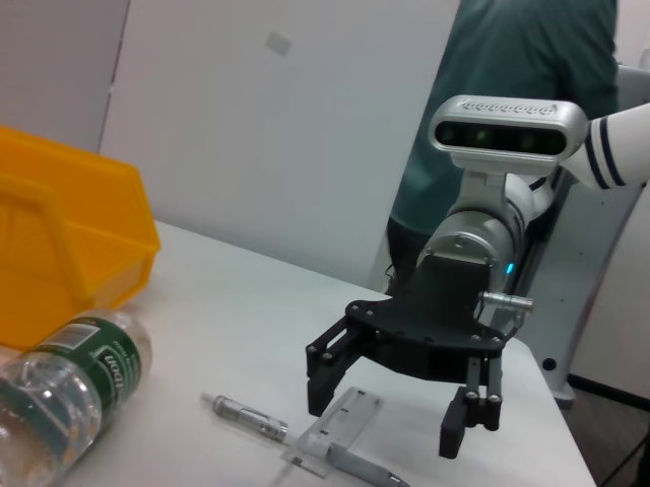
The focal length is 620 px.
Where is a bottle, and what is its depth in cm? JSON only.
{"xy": [61, 391], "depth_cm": 30.4}
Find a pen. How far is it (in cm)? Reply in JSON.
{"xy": [244, 414], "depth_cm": 41.4}
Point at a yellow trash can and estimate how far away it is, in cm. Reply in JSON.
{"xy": [61, 254], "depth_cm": 39.6}
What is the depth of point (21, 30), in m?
0.609
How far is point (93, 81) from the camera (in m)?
0.775
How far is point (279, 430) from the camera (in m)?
0.409
